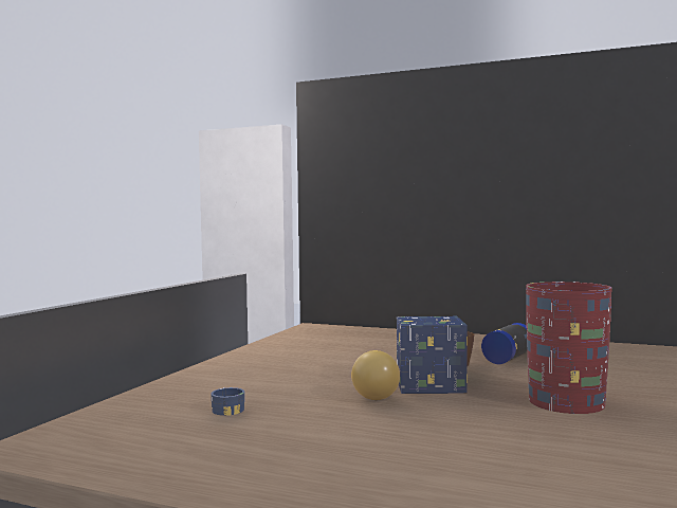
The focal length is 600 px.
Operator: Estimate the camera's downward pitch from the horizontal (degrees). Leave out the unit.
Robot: 4
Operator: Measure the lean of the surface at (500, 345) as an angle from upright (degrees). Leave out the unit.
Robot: 0
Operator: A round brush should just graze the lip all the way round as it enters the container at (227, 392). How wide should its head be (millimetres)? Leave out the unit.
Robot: 38
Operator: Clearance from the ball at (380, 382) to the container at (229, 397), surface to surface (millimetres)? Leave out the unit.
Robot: 145
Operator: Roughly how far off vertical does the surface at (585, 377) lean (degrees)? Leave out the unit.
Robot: 3
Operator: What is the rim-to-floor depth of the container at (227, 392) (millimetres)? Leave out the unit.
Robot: 20
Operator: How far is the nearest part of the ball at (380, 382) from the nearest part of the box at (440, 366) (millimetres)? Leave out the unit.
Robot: 10
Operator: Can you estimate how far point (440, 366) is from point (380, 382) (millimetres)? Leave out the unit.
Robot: 104
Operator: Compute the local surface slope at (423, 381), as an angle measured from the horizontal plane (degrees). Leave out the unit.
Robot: 90
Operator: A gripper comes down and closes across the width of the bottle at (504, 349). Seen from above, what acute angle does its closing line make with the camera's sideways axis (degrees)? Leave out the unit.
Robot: 38
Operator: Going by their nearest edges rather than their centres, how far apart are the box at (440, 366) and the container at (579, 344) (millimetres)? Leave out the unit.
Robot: 80
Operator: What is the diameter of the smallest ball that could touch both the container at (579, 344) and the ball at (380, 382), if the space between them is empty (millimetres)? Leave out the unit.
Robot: 171
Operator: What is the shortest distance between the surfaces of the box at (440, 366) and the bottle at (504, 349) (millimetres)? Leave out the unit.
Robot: 122
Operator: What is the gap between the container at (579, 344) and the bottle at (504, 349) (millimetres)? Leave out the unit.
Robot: 142
